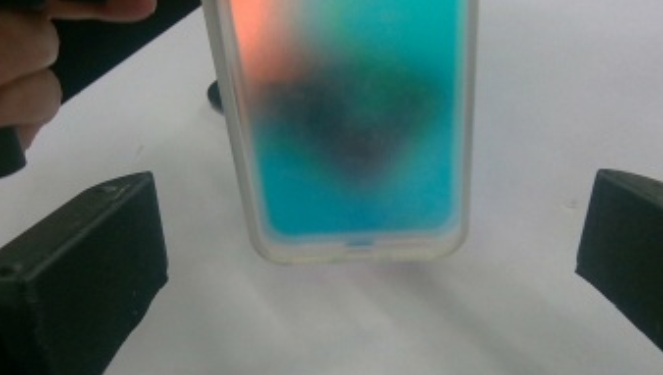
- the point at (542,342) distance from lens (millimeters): 145
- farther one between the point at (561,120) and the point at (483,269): point at (561,120)
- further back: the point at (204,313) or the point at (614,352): point at (204,313)
